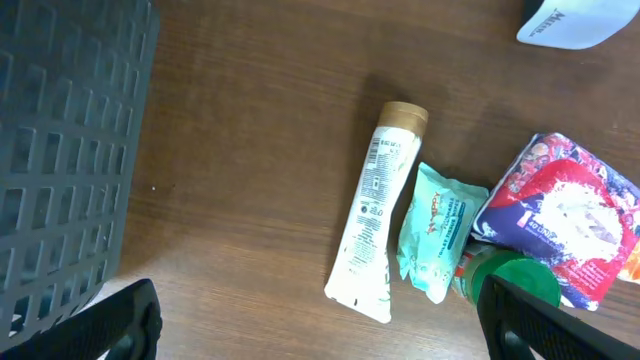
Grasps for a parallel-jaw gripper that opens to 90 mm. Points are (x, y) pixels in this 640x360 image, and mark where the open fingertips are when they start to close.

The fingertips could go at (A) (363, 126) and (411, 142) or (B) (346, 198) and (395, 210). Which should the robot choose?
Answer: B

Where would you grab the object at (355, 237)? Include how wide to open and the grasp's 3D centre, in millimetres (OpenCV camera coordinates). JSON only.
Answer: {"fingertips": [[343, 197], [397, 213]], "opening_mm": 60, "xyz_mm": [52, 26, 342]}

